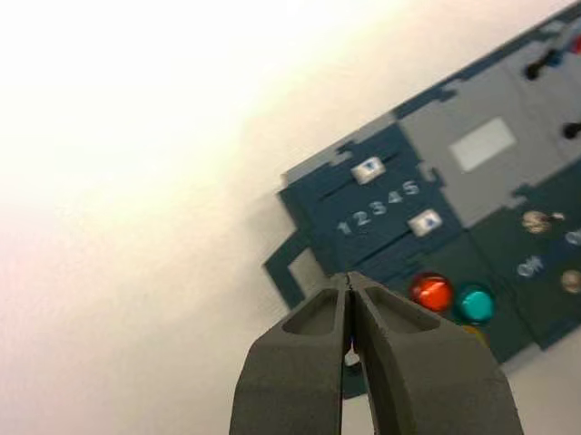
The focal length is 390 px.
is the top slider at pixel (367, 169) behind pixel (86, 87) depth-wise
Nope
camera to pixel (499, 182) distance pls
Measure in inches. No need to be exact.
About 12 inches
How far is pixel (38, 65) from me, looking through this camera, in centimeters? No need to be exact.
About 42 centimeters
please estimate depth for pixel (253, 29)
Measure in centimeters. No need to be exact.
About 41 centimeters
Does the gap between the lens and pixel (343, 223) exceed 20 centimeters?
Yep
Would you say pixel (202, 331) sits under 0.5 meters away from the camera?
Yep
